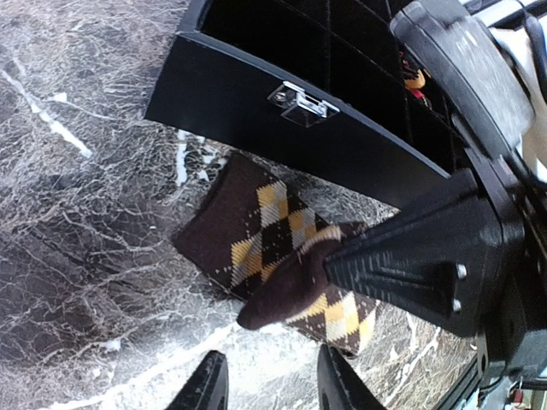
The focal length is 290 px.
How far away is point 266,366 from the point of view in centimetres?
17.1

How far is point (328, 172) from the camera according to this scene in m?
0.207

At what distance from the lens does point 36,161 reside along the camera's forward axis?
12.2 cm

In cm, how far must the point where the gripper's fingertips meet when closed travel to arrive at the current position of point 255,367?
8.9

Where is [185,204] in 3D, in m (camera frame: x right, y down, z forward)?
(-0.046, -0.001, 0.163)

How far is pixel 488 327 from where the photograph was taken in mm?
92

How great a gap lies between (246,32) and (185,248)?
0.153 metres

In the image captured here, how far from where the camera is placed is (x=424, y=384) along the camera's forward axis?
261mm

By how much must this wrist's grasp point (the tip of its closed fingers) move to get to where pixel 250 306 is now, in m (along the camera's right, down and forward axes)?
(-0.010, -0.003, 0.051)

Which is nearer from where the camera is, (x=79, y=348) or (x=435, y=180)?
(x=79, y=348)

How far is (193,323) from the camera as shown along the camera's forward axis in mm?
153

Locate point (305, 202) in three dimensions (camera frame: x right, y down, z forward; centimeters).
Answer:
(2.8, -0.3, 20.8)

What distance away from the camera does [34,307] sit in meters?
0.110

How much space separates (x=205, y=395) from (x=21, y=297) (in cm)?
11.6

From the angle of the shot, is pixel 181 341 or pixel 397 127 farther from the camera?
pixel 397 127

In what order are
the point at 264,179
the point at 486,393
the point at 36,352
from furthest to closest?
the point at 486,393, the point at 264,179, the point at 36,352

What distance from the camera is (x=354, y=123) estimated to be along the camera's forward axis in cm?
13.9

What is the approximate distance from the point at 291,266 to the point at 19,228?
0.143m

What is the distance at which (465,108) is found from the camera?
0.065m

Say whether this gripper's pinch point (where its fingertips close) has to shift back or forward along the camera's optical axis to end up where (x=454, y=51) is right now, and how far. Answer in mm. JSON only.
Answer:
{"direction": "back", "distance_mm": 35}

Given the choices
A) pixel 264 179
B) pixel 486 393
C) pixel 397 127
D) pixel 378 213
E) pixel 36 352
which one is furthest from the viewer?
pixel 486 393

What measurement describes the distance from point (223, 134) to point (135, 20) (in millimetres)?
108

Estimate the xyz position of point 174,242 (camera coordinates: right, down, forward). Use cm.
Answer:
(-5.0, 2.0, 15.6)

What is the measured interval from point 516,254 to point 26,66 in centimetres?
25.6

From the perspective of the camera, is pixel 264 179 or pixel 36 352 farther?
pixel 264 179

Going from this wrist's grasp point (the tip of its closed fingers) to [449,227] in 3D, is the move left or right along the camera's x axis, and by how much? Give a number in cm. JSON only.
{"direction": "right", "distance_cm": 6.7}

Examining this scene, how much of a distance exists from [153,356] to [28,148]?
0.132 m
